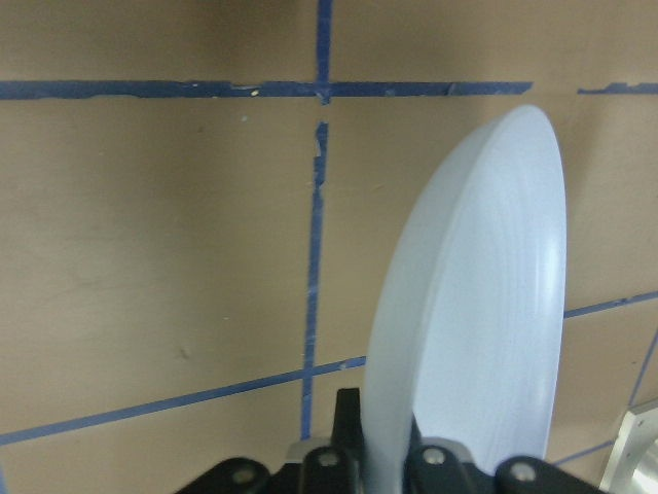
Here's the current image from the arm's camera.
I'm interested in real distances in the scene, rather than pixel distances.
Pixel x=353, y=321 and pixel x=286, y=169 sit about 0.153 metres from each other.
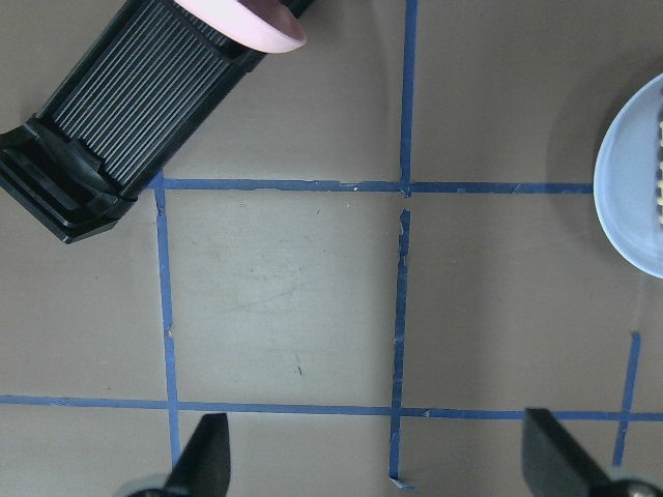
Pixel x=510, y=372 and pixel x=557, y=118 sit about 0.255 metres from each other.
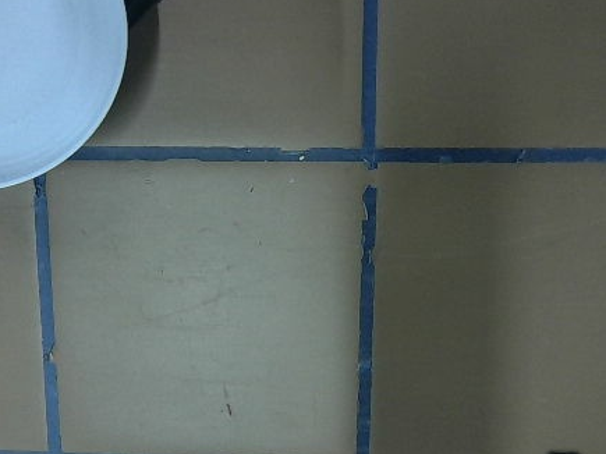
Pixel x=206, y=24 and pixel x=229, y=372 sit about 0.255 metres from each other.
